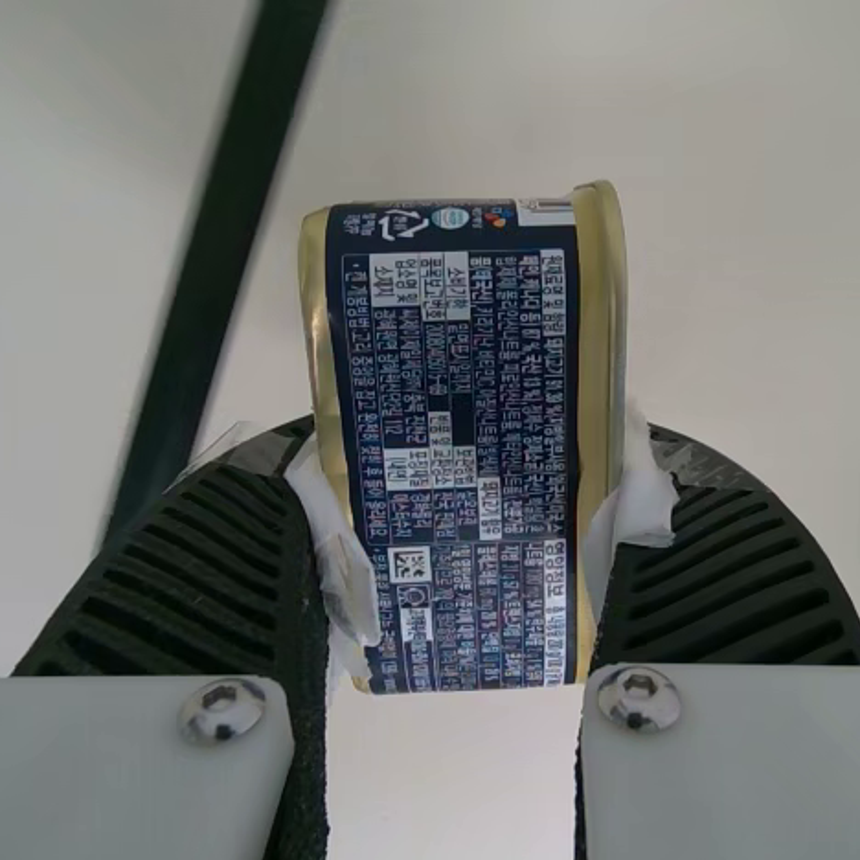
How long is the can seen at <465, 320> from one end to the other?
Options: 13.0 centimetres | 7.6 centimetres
7.6 centimetres
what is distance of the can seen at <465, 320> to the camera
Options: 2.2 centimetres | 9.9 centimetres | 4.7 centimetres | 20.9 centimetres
9.9 centimetres
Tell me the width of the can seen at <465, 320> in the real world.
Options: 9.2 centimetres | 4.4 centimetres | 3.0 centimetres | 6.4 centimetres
4.4 centimetres
